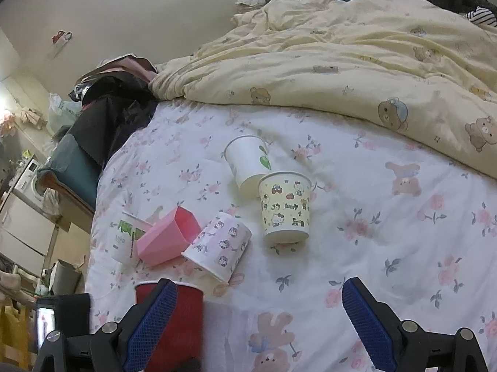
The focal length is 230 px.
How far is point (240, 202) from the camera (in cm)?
34.8
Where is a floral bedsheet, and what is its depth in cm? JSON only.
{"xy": [444, 244], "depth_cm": 18.7}
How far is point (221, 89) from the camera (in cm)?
50.2
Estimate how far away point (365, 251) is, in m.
0.236
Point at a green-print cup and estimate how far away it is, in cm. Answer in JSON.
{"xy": [122, 249], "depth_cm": 32.2}
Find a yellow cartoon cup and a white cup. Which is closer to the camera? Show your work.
Yellow cartoon cup: at (285, 191), depth ≈ 25.3 cm
White cup: at (245, 153), depth ≈ 32.4 cm
Comparison: 25.3 < 32.4
Closer to the camera: yellow cartoon cup
